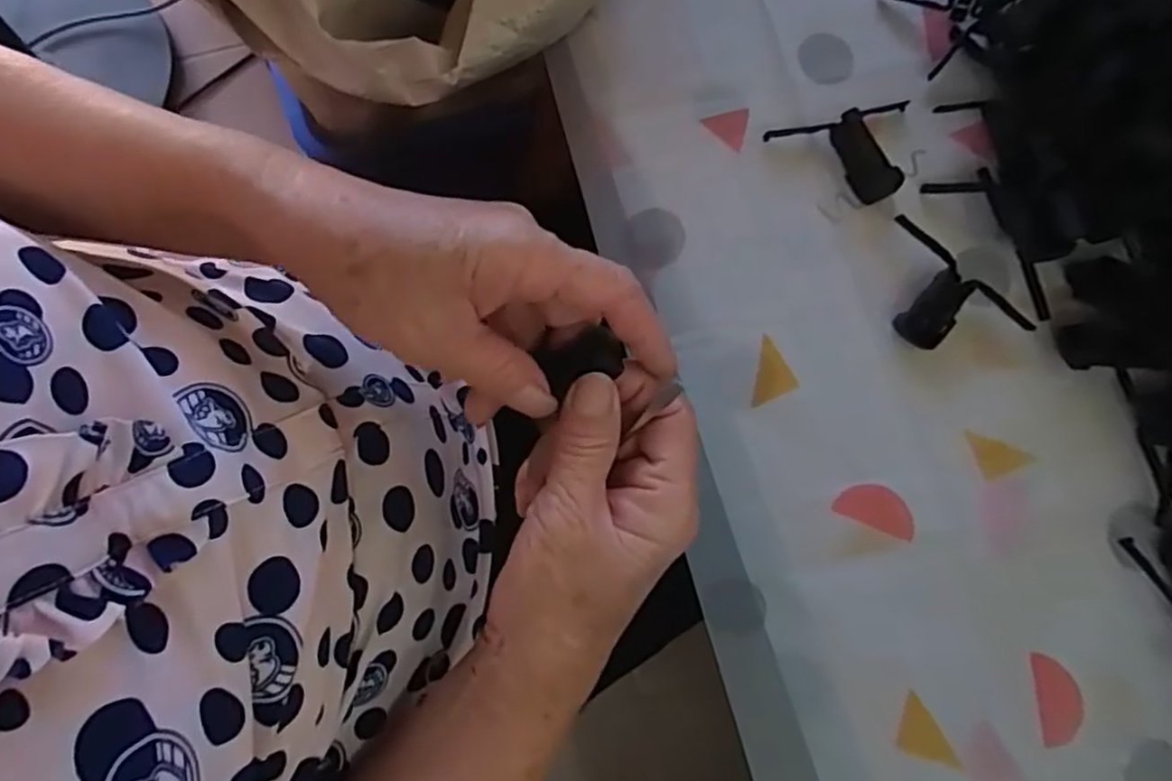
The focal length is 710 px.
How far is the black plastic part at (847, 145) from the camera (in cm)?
37.3
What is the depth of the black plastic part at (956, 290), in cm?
36.0
